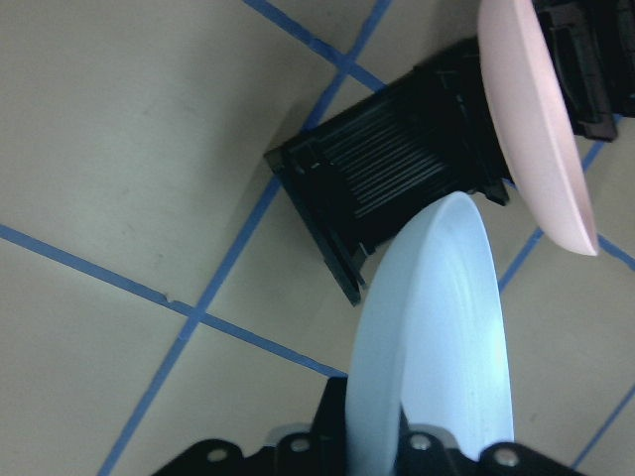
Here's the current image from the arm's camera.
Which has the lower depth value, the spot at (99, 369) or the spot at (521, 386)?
The spot at (99, 369)
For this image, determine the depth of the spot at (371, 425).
About 11.4 centimetres
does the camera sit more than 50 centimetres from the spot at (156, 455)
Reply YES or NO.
NO
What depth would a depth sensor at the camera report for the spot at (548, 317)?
About 47.1 centimetres
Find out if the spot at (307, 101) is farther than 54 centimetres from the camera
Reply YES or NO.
NO
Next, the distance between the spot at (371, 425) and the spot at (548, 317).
About 42.1 centimetres
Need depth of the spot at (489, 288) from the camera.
About 24.7 centimetres
